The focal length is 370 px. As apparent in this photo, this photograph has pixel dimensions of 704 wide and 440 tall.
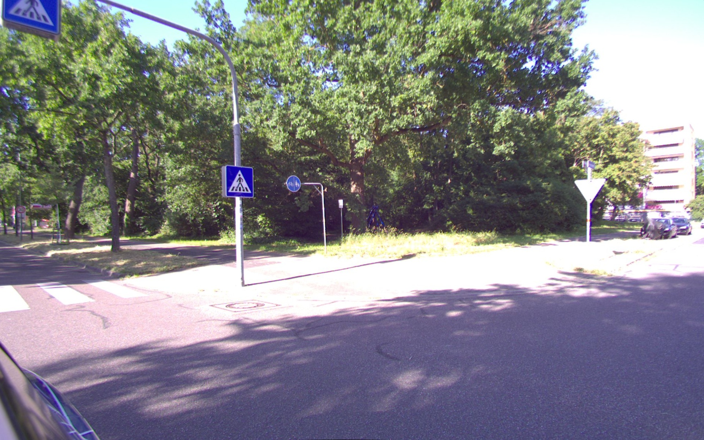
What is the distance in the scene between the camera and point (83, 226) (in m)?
50.3

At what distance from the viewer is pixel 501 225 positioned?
26556 mm

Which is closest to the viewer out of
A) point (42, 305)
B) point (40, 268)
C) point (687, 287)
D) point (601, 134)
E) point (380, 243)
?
point (42, 305)

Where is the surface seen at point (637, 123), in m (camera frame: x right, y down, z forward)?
(29.23, -9.32, 36.77)

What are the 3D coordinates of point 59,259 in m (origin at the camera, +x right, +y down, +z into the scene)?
(-13.34, 1.82, 17.00)

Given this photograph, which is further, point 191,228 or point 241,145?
point 191,228

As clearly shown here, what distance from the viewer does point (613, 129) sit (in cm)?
3945

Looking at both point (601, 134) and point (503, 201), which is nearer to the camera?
point (503, 201)

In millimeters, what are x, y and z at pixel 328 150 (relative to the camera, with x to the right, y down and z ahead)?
(-1031, -3817, 20949)

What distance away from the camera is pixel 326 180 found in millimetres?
21221

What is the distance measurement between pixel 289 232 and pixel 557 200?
755 inches

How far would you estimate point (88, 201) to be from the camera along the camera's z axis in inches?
1396

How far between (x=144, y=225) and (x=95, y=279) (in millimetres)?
31280

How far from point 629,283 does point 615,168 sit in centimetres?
3279

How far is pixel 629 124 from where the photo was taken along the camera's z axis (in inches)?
1425

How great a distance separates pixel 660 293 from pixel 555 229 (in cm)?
2186

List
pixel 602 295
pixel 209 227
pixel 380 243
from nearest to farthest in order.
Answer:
pixel 602 295
pixel 380 243
pixel 209 227

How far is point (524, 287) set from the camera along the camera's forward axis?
8.61 meters

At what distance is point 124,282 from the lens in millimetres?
10403

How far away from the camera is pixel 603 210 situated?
131ft

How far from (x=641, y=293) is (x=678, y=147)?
89.3 metres

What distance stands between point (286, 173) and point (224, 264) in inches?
324

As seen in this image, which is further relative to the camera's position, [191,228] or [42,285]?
[191,228]
